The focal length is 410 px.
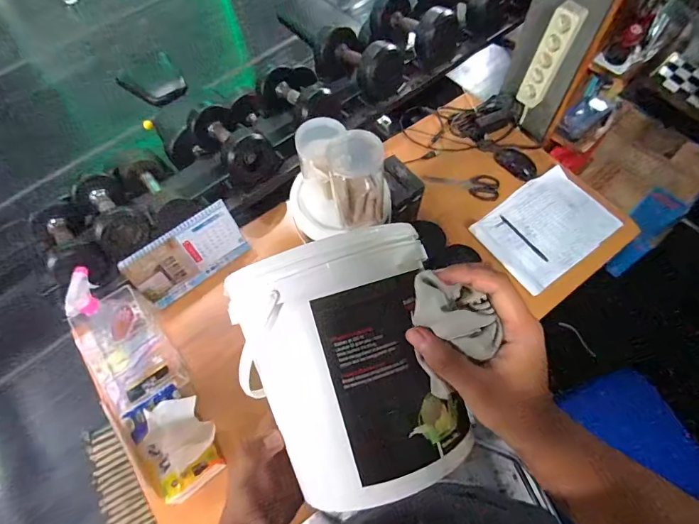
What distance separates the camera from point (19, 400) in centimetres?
170.0

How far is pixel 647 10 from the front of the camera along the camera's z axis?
35.94 inches

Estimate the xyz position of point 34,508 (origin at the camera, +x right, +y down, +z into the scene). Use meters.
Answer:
(-1.198, 0.936, 1.540)

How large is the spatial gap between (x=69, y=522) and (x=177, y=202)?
1410 mm

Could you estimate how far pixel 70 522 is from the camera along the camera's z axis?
4.963 feet

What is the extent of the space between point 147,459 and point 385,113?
1.062 m

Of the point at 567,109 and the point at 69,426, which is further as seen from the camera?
the point at 69,426

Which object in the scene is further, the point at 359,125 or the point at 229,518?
the point at 359,125

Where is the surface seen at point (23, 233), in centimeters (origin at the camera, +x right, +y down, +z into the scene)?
(-171.4, -14.8, 213.2)

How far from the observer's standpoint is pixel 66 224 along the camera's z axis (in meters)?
0.943

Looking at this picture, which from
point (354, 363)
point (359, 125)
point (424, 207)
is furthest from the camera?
point (359, 125)

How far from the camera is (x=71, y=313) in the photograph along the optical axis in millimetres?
731

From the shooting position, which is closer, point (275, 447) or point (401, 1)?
point (275, 447)

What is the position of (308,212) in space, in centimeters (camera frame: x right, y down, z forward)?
(-8.0, -9.7, 79.8)

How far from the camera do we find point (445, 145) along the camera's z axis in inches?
45.30

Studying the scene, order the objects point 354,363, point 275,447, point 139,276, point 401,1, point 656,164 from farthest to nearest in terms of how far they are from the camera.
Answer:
1. point 656,164
2. point 401,1
3. point 139,276
4. point 275,447
5. point 354,363

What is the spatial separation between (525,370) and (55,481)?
196.1 cm

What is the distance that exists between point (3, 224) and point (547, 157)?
8.371 ft

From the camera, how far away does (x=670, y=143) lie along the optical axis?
1.643 metres

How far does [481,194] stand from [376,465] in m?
0.892

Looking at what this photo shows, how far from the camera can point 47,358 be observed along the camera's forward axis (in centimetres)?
172.3

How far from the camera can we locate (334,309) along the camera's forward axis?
0.306 meters

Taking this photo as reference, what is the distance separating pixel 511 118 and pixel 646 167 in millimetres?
783
